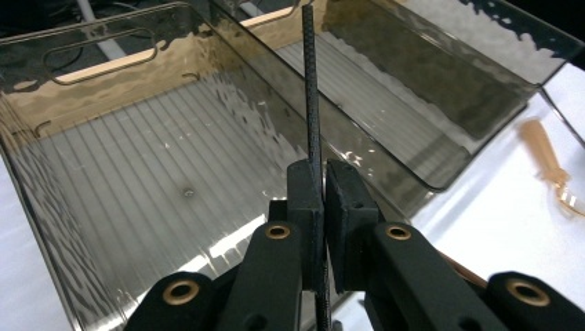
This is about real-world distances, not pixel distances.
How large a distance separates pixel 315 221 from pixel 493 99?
0.288 m

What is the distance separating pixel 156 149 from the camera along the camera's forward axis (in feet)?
0.840

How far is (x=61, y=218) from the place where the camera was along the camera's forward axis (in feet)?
0.589

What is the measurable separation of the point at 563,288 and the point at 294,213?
29.0 centimetres

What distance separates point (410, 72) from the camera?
335 mm

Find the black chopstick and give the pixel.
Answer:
(312, 104)

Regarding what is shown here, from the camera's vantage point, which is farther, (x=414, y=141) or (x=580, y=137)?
(x=580, y=137)

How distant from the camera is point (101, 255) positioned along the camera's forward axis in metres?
0.203

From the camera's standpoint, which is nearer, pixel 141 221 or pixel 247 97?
pixel 141 221

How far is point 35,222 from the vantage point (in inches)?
5.51

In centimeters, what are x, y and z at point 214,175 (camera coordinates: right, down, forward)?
(-6.5, 0.9, 25.0)

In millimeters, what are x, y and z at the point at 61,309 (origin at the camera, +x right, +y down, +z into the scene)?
(-142, 89, 183)

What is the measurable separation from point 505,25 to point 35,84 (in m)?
0.512

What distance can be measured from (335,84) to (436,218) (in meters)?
0.178

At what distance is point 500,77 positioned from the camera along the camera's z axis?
274mm

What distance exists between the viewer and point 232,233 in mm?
225

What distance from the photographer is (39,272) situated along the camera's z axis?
0.632 feet

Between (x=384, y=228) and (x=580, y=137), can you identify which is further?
(x=580, y=137)
